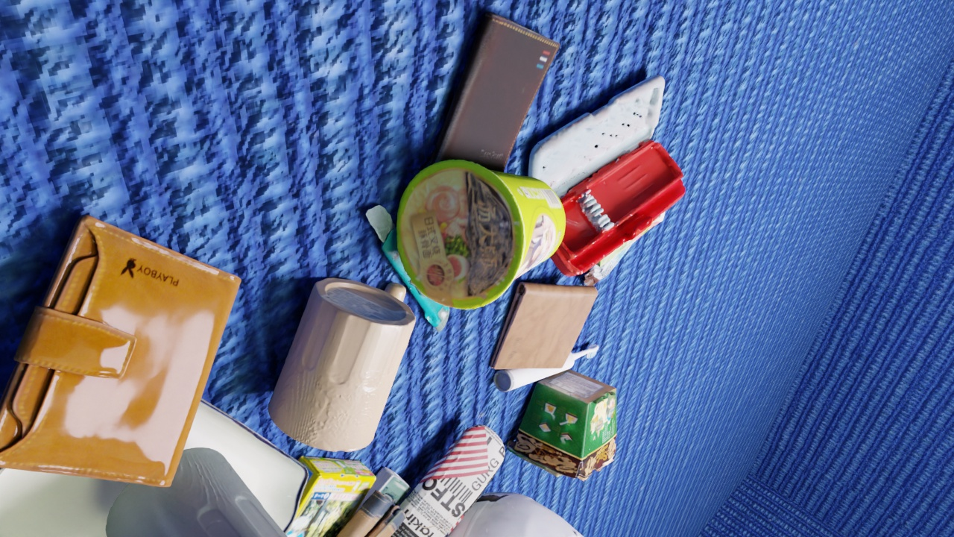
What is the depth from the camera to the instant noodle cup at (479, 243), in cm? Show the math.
Edges: (396, 233), (564, 233)
Physical size across the line of sight ≈ 13.7 cm
Size in the image = 564 - 396 = 168 px
Focal length ≈ 680 px
Depth = focal length · physical size / size in the image = 680 · 13.7 / 168 = 55.5 cm
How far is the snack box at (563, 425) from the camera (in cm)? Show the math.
Edges: (592, 378), (553, 472)
Physical size across the line of sight ≈ 13.5 cm
Size in the image = √((592 - 553)² + (472 - 378)²) = 102 px
Depth = focal length · physical size / size in the image = 680 · 13.5 / 102 = 90.0 cm
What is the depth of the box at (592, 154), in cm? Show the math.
Edges: (528, 172), (665, 84)
Physical size across the line of sight ≈ 16.7 cm
Size in the image = √((665 - 528)² + (172 - 84)²) = 163 px
Depth = focal length · physical size / size in the image = 680 · 16.7 / 163 = 69.7 cm
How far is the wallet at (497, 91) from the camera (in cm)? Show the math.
Edges: (501, 17), (437, 161)
Physical size across the line of sight ≈ 12.7 cm
Size in the image = √((501 - 437)² + (161 - 17)²) = 158 px
Depth = focal length · physical size / size in the image = 680 · 12.7 / 158 = 54.7 cm
